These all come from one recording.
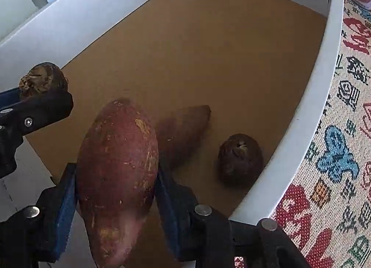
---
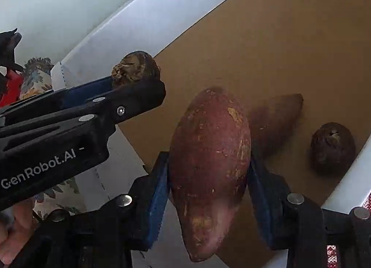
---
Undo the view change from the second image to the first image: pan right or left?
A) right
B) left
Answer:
B)
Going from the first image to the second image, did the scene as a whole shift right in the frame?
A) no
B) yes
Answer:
B)
